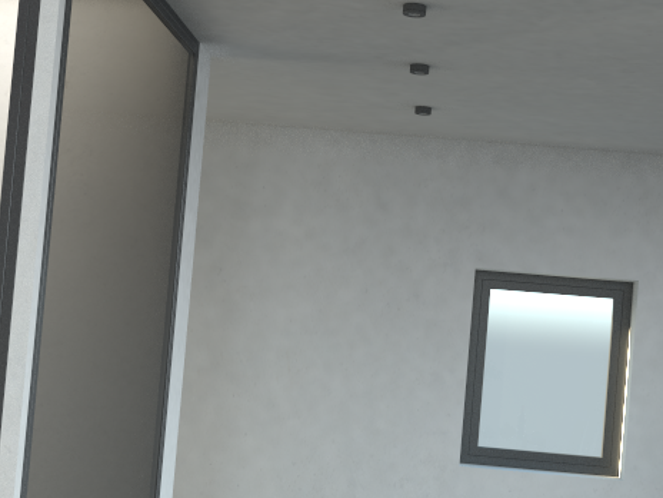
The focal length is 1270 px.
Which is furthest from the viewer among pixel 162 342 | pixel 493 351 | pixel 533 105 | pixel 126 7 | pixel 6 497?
pixel 493 351

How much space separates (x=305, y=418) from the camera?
7.03 meters

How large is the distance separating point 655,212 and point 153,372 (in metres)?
3.30

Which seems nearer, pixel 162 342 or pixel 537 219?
pixel 162 342

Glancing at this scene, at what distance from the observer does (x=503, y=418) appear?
7139 mm

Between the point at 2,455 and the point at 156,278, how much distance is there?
153cm

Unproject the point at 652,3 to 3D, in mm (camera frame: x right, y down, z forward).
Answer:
(1031, -786, 4072)

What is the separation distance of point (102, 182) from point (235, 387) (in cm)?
325

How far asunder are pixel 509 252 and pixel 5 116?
405cm

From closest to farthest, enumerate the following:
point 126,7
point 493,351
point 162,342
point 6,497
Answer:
point 6,497, point 126,7, point 162,342, point 493,351

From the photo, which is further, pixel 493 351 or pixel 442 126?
pixel 493 351

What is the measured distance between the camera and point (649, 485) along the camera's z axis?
6.83 m

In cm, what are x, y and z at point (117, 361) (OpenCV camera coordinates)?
(-72, 38, 431)

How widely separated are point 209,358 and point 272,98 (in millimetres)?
1616

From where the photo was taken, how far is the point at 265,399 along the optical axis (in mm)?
7053

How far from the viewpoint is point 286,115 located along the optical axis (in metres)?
6.76

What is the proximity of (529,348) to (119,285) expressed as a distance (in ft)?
11.3

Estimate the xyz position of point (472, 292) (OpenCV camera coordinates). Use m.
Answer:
(0.78, 0.24, 7.00)

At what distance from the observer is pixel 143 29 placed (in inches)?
171

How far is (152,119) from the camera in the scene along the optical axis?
4.55m

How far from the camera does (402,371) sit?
7.00 metres

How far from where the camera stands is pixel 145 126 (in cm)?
445

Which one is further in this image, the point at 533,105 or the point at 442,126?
the point at 442,126
